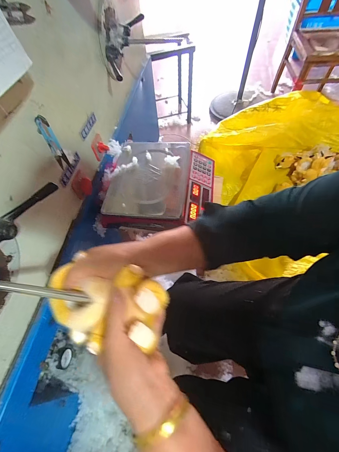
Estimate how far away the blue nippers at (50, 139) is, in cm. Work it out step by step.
Edges: (36, 116), (64, 166)
Real size ≈ 12.1 cm
Apparent size = √((64 - 36)² + (166 - 116)²) = 57 px
Focal length ≈ 220 px
Depth = focal length × real size / apparent size = 220 × 12.1 / 57 = 46.7 cm
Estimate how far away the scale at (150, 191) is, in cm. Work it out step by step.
Edges: (107, 186), (213, 185)
Real size ≈ 33.1 cm
Apparent size = √((213 - 107)² + (186 - 185)²) = 106 px
Depth = focal length × real size / apparent size = 220 × 33.1 / 106 = 68.7 cm
